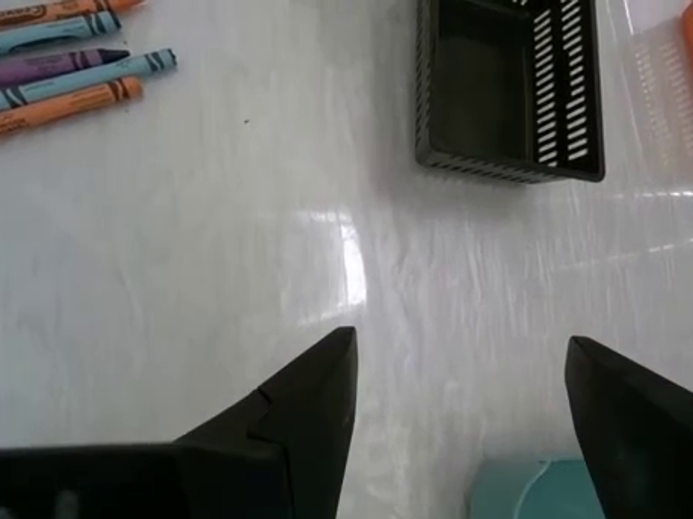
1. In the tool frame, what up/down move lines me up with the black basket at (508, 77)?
6.5 cm up
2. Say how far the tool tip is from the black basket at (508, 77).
28.1 cm
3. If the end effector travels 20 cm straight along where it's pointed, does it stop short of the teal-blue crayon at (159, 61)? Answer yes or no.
no
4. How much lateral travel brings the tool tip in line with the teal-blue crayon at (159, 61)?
14.0 cm left
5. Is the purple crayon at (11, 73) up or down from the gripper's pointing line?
up
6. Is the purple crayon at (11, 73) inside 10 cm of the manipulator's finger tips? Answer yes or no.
no
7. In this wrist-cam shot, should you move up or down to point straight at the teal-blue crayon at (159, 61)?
up
